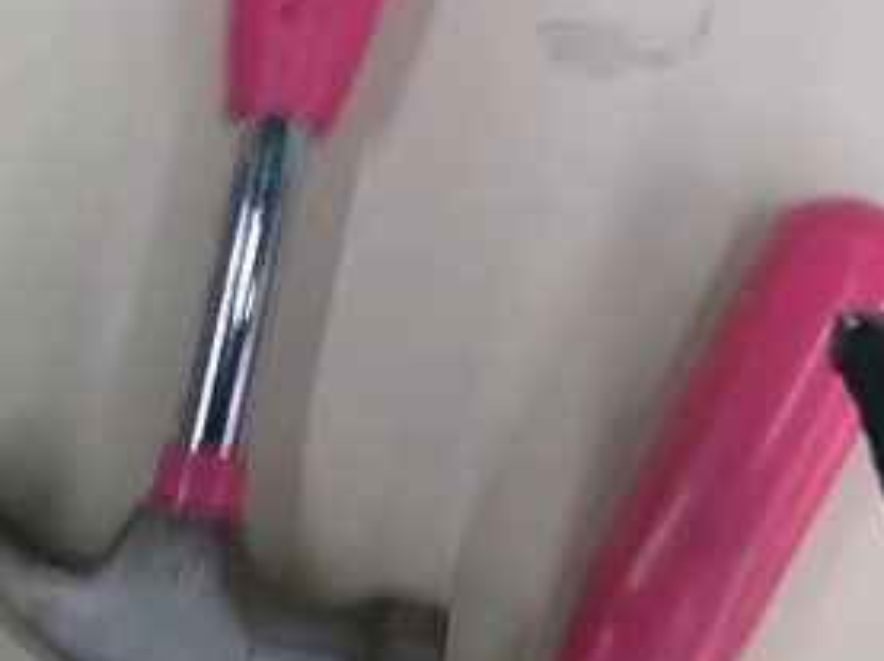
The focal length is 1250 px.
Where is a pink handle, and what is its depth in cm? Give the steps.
Pixel: (738, 477)
Endpoints: (635, 482), (786, 564)
Size in the image = sqrt((786 - 635)^2 + (564 - 482)^2) = 172 px
Actual size ≈ 1.9 cm
Depth = focal length * actual size / size in the image = 1250 * 1.9 / 172 = 13.8 cm
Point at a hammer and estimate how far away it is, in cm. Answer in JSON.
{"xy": [170, 624], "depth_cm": 15.3}
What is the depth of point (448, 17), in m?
0.171
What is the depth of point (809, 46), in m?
0.165
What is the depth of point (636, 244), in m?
0.163
